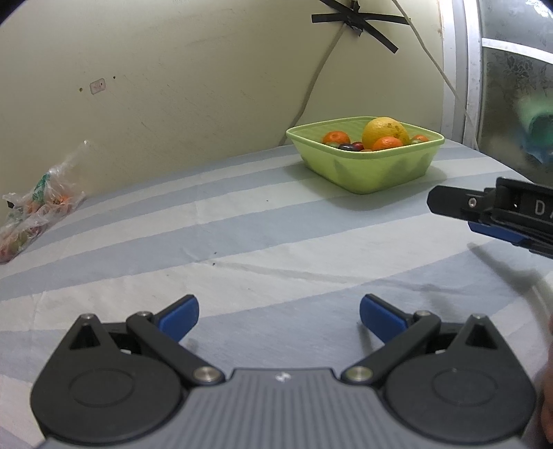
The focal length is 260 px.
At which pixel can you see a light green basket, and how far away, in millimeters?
(366, 173), 254 millimeters

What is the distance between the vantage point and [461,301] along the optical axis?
0.492 ft

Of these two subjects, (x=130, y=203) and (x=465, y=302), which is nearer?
(x=465, y=302)

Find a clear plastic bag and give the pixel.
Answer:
[31, 214]

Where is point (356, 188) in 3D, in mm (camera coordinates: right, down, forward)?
(82, -55, 276)

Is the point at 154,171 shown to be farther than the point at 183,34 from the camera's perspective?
Yes

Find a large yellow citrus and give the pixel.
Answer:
[384,131]

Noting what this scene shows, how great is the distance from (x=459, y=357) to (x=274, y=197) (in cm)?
26.2

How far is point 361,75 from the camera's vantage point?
44.0 cm

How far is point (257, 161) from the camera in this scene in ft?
1.383

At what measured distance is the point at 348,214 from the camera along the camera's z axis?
251 millimetres

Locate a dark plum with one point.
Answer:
[349, 146]

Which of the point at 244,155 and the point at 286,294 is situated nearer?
the point at 286,294

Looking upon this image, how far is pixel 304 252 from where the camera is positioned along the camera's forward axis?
21.5cm

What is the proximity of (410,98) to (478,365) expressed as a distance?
61.6cm

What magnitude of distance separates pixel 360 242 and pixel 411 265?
0.159ft

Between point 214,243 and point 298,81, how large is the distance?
37.1cm

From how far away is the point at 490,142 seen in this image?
0.456 meters

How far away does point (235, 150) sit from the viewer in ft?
1.593

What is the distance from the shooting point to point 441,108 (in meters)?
0.512

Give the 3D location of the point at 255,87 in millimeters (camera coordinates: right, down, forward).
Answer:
(-50, -280, 421)
